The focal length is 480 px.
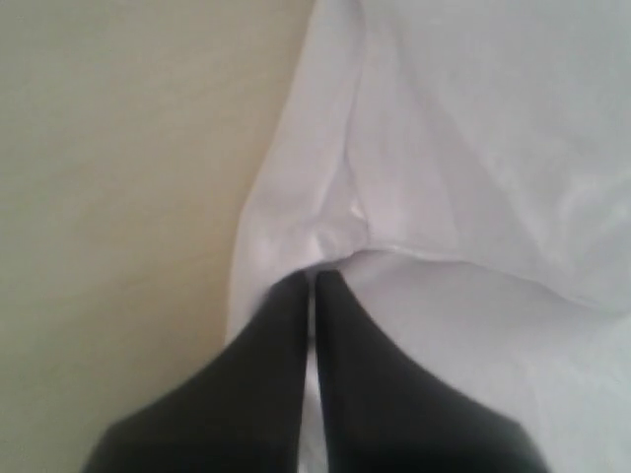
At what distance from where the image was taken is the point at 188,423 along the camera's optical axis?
0.058 m

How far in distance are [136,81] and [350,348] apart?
0.079m

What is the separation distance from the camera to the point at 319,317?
0.100 m

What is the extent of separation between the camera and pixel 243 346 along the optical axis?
8.4 centimetres

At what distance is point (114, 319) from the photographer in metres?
0.119

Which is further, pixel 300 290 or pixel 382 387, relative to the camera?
pixel 300 290

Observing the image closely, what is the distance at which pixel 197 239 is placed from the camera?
0.123 m

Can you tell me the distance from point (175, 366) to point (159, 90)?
2.70 inches

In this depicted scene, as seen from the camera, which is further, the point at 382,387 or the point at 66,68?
the point at 66,68

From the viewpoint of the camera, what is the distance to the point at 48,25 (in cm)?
11.0

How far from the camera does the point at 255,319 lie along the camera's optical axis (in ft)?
0.307

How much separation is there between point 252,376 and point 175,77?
76mm

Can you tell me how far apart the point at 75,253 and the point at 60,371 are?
29mm

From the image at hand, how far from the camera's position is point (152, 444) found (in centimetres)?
5.2

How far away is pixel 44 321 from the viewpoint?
0.378 ft

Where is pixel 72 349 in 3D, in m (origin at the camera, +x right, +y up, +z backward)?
(-0.058, -0.032, -0.117)

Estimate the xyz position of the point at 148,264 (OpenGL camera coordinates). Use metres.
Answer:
(-0.041, -0.012, -0.120)

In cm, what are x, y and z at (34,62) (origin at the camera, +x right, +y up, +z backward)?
(-6.3, 3.4, -11.0)

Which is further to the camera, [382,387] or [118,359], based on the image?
[118,359]

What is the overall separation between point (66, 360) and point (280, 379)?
0.232ft

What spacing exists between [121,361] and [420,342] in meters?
0.082
